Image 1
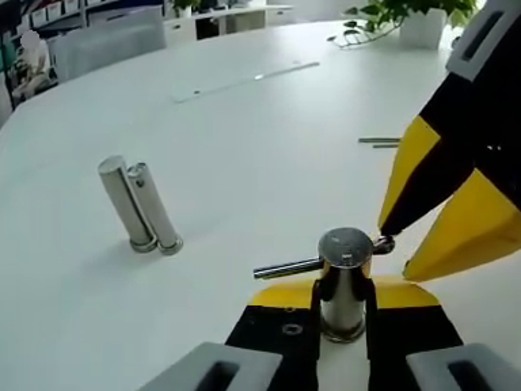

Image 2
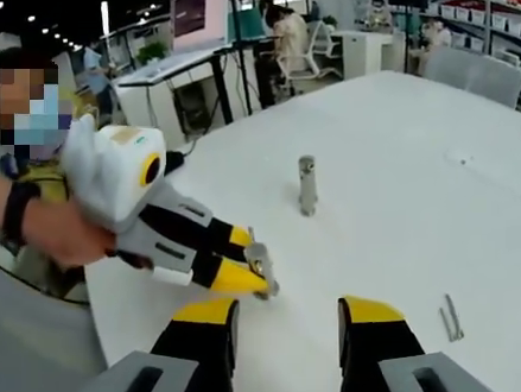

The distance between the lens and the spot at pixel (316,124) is 20.6 inches.
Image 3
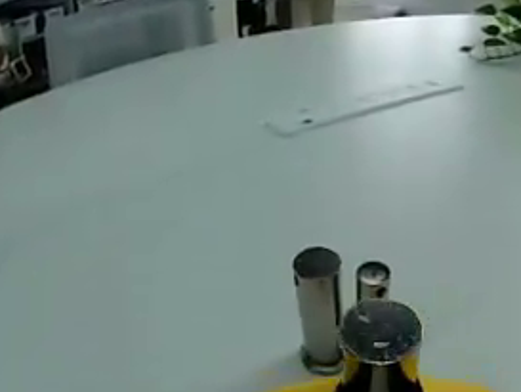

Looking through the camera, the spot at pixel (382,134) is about 15.6 inches away.
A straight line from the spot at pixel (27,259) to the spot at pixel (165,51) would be 30.1 inches long.
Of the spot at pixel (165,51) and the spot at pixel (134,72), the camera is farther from the spot at pixel (165,51).
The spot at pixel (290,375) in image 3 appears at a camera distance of 7.2 inches.
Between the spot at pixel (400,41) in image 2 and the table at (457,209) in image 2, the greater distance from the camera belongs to the spot at pixel (400,41) in image 2.
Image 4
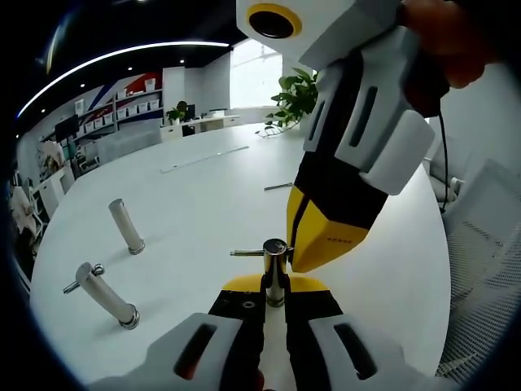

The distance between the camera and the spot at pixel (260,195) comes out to 10.6 inches.
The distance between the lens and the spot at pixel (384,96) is 1.6 inches.
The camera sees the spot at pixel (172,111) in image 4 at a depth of 98.4 inches.
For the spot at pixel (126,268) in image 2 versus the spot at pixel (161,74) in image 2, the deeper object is the spot at pixel (161,74) in image 2.
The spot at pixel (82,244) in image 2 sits 6.8 inches from the camera.
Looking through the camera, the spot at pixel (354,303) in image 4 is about 4.4 inches away.
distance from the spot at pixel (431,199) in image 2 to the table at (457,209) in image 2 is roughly 1.7 inches
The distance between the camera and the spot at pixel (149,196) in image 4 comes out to 10.4 inches.
